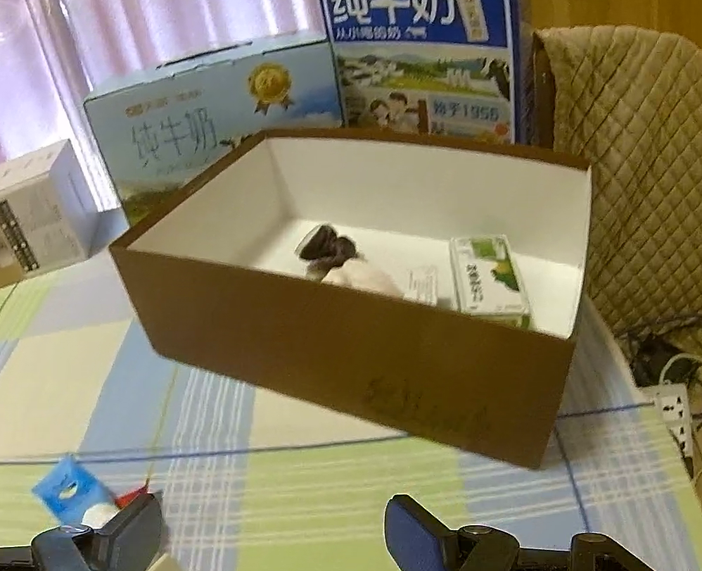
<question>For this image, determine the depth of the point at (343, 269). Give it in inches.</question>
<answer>17.2</answer>
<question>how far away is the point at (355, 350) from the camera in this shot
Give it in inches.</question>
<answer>13.0</answer>
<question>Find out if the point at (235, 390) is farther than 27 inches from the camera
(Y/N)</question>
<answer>N.</answer>
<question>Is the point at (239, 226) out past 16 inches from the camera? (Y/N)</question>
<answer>Y.</answer>
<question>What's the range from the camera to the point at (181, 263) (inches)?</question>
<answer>13.9</answer>
